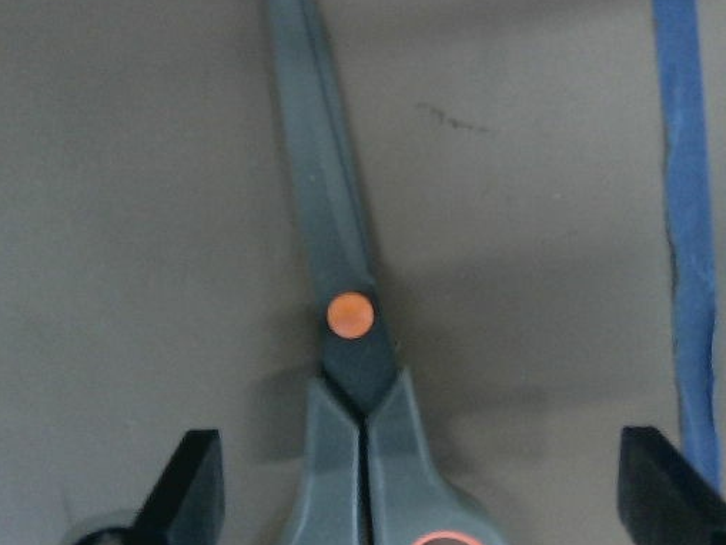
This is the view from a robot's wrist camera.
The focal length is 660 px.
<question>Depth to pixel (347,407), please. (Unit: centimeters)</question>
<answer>15.5 cm.</answer>
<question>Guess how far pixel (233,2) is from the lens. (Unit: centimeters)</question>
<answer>About 14.0 cm from the camera.</answer>
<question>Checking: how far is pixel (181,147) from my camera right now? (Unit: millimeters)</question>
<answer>Roughly 145 mm from the viewpoint.</answer>
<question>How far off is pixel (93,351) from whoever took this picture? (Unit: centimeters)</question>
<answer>Roughly 15.2 cm from the viewpoint.</answer>
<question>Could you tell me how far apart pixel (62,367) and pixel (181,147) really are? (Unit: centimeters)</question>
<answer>Looks like 5.7 cm.</answer>
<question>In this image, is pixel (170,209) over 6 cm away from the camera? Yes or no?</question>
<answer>yes</answer>
